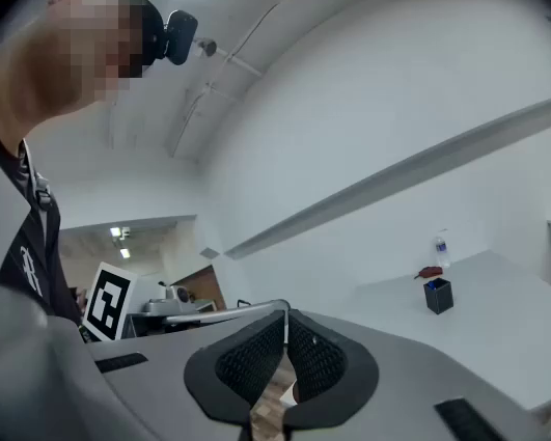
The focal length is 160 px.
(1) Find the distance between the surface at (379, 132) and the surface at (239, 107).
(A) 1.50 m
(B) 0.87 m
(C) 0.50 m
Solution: A
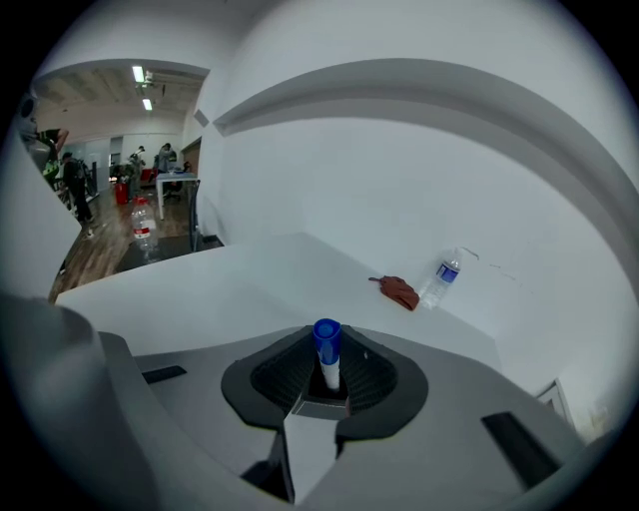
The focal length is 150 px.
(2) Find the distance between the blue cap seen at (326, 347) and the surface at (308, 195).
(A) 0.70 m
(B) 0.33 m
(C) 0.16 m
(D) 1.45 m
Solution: A
